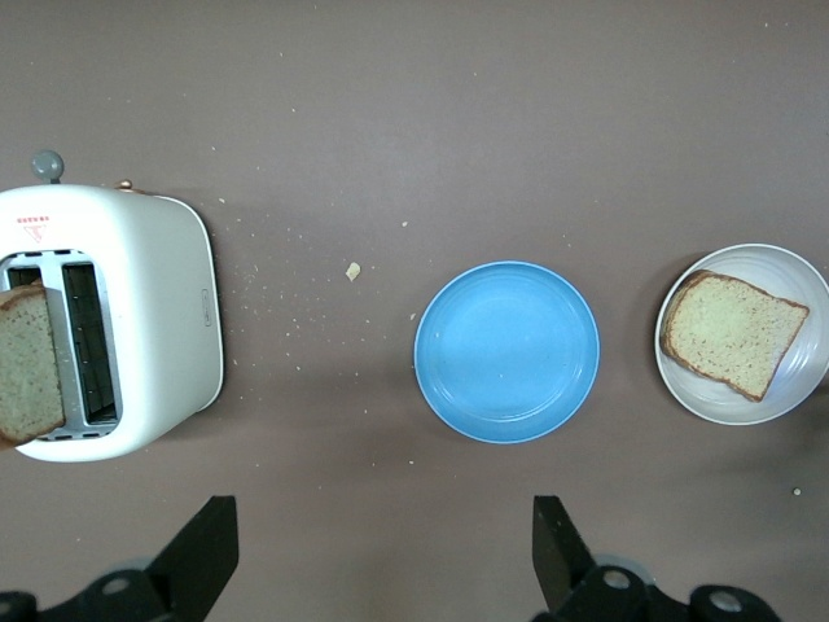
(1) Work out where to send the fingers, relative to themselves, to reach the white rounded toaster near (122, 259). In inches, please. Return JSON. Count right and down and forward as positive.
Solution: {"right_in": -8.6, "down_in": -3.4, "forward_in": 9.0}
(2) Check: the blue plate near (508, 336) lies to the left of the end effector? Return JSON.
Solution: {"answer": false}
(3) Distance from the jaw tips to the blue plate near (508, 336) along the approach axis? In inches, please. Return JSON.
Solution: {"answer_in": 15.3}
